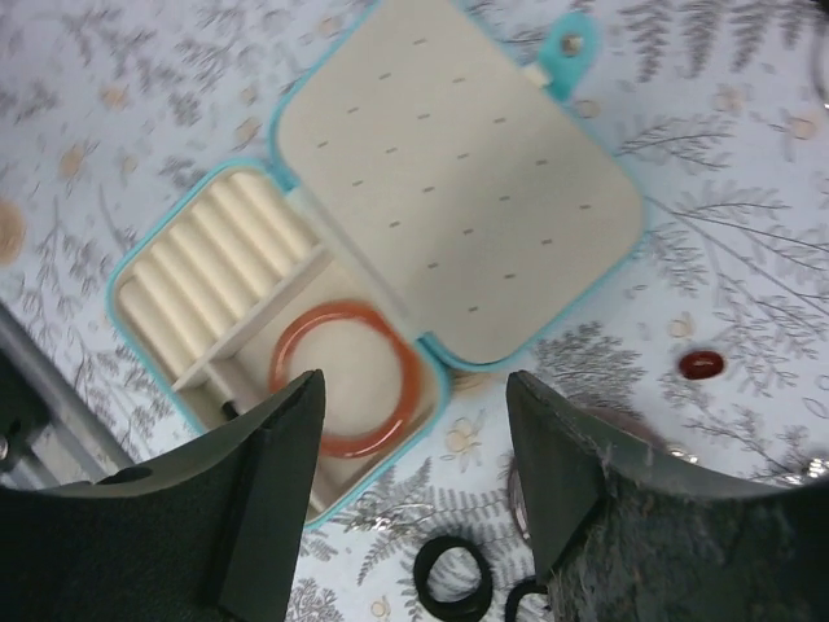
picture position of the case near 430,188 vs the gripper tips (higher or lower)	higher
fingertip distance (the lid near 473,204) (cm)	10
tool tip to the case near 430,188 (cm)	10
